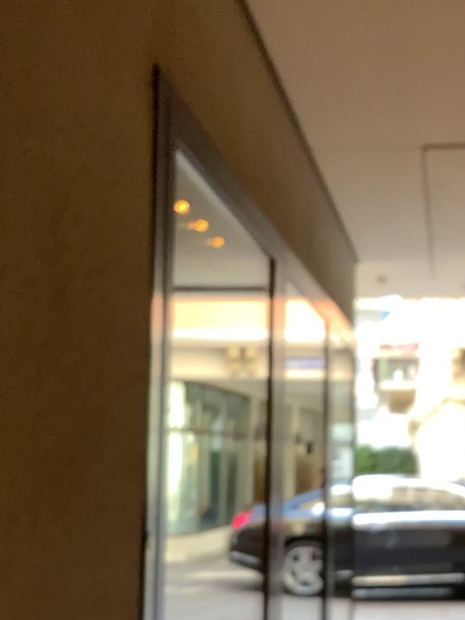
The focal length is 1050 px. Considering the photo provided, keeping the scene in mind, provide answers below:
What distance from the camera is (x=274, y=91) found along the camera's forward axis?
3115mm

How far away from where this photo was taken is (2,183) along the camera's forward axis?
4.09 ft

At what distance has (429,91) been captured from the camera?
3.09 m

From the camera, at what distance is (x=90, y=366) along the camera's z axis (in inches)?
59.8

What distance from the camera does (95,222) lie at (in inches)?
61.2

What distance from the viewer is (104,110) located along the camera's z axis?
5.25 feet

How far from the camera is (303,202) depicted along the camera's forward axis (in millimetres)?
3611

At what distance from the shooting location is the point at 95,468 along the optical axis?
60.4 inches
